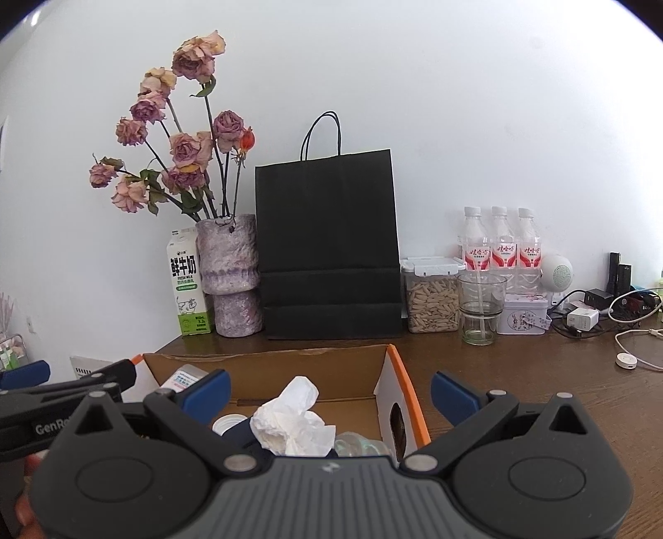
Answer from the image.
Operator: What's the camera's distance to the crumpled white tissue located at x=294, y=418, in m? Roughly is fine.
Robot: 0.20 m.
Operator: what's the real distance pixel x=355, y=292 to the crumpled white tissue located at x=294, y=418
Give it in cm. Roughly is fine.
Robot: 36 cm.
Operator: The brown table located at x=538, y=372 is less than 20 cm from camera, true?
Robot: No.
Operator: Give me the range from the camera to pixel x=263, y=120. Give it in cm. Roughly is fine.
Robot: 59 cm.
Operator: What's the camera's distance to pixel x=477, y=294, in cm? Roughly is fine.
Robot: 48 cm.
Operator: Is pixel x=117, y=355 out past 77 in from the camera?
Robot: No.
